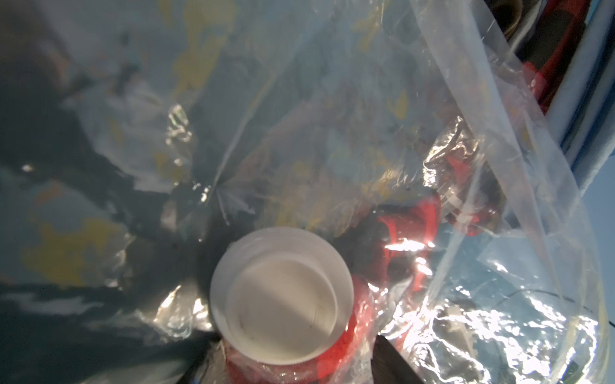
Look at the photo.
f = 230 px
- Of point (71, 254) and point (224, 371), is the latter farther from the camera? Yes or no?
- yes
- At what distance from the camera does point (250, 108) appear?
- 8.0 centimeters
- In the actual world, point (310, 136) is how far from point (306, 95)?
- 1.4 centimeters
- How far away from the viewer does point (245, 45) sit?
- 7.4 centimeters
